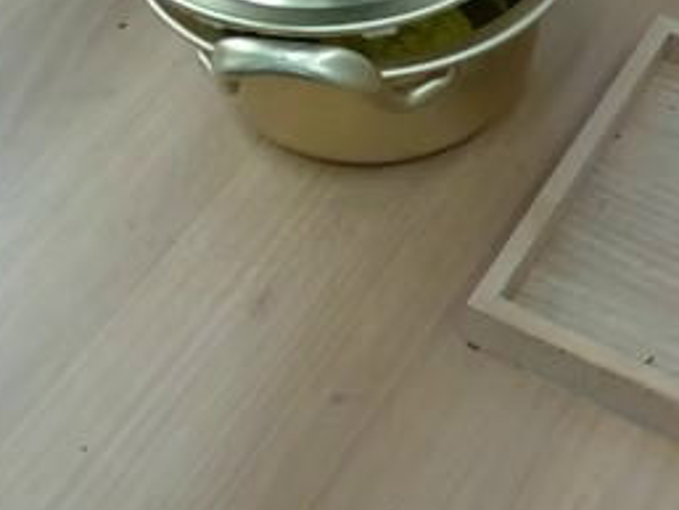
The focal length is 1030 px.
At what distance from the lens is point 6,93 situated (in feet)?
1.489

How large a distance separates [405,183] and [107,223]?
0.113m

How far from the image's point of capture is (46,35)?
47.2 centimetres

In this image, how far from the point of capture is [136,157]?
0.425 metres

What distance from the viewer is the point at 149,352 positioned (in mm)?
371

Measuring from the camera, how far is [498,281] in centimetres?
34.0

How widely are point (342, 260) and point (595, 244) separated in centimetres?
9.3

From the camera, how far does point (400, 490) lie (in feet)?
1.078

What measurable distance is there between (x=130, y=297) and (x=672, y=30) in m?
0.232

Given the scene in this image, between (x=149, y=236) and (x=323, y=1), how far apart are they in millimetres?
116

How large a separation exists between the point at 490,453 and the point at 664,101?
164 millimetres

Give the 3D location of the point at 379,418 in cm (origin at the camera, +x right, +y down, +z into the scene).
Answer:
(1.4, 5.5, 34.4)

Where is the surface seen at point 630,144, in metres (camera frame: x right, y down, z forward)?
(0.112, -0.043, 0.388)

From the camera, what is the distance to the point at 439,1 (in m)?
0.331

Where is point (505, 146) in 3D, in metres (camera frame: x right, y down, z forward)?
(0.066, -0.043, 0.406)

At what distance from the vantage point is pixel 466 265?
376 millimetres

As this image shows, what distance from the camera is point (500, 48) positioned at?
0.361 m

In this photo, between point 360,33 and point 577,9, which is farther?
point 577,9

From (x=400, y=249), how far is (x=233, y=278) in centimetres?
6.1
